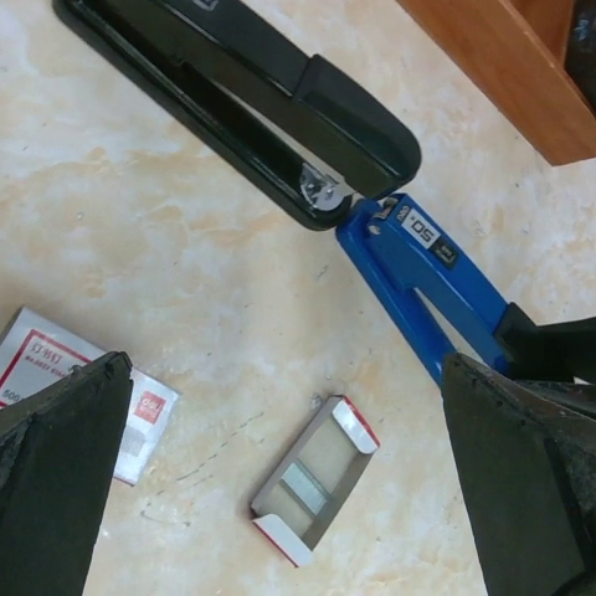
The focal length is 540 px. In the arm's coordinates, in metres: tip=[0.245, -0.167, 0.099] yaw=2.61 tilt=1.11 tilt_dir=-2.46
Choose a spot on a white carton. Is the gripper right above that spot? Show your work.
White carton: at (36, 353)
Going straight down, the gripper lands at: (161, 366)
Offset right in the image ≈ -0.051 m
Offset up in the image ≈ 0.004 m
Image right, in the arm's axes = (cos(yaw), sin(yaw)) = (cos(2.61), sin(2.61)) = (-0.862, 0.507)
Image up, in the arm's axes = (-sin(yaw), cos(yaw)) = (-0.507, -0.862)
Move = offset right · image right + offset up · image up = -0.051 · (-0.862, 0.507) + 0.004 · (-0.507, -0.862) = (0.042, -0.029) m
Target = tip + move = (0.245, -0.167) + (0.042, -0.029) = (0.287, -0.196) m
Distance to move = √(0.042² + (-0.029)²) = 0.051 m
Lined up (within 0.02 m)? 0.051 ≥ 0.02, so no
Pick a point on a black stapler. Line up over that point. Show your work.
Black stapler: at (262, 98)
Going straight down, the gripper lands at: (161, 366)
Offset right in the image ≈ 0.017 m
Offset up in the image ≈ 0.102 m
Image right, in the arm's axes = (cos(yaw), sin(yaw)) = (cos(2.61), sin(2.61)) = (-0.862, 0.507)
Image up, in the arm's axes = (-sin(yaw), cos(yaw)) = (-0.507, -0.862)
Move = offset right · image right + offset up · image up = 0.017 · (-0.862, 0.507) + 0.102 · (-0.507, -0.862) = (-0.066, -0.079) m
Target = tip + move = (0.245, -0.167) + (-0.066, -0.079) = (0.179, -0.246) m
Distance to move = √((-0.066)² + (-0.079)²) = 0.103 m
Lined up to begin with (within 0.02 m)? 0.103 ≥ 0.02, so no
